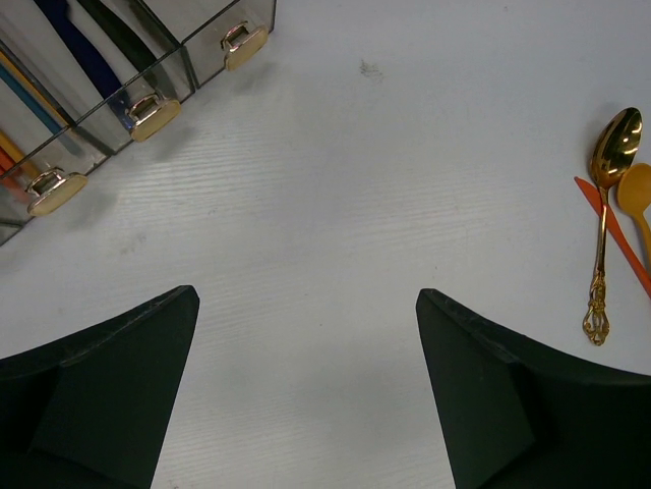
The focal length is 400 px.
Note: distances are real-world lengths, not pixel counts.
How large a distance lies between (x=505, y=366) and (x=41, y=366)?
9.1 cm

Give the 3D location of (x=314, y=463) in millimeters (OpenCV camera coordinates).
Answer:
(-5, 164, 305)

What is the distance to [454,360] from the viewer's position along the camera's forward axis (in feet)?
0.361

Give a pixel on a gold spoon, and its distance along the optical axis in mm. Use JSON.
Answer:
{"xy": [602, 234], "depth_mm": 349}

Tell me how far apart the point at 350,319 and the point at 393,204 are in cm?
9.8

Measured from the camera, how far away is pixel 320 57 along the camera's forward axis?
318mm

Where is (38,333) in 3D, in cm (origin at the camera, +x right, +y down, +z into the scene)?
(-20.1, 5.9, 27.9)

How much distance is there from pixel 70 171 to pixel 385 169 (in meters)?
0.228

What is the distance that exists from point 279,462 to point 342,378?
0.258 ft

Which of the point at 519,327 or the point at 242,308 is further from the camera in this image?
the point at 519,327

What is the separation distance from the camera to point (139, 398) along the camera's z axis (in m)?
0.105

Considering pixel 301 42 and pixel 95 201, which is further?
pixel 301 42

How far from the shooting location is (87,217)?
28.7cm

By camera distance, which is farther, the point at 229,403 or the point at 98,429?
the point at 229,403

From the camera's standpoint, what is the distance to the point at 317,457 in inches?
12.03

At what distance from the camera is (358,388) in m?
0.312

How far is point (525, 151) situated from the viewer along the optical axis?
343 millimetres

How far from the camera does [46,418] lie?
69 millimetres
